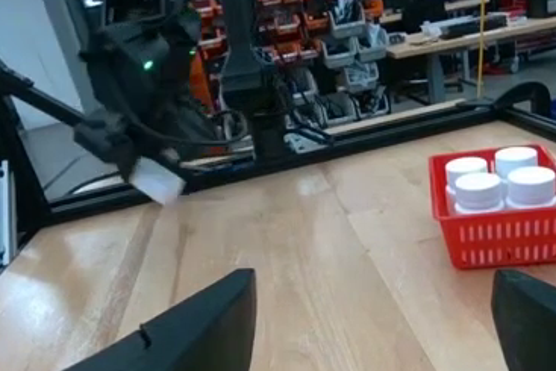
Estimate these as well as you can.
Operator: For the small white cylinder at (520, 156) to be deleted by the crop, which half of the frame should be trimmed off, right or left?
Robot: Right
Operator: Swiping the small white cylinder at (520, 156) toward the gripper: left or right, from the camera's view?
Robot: Left
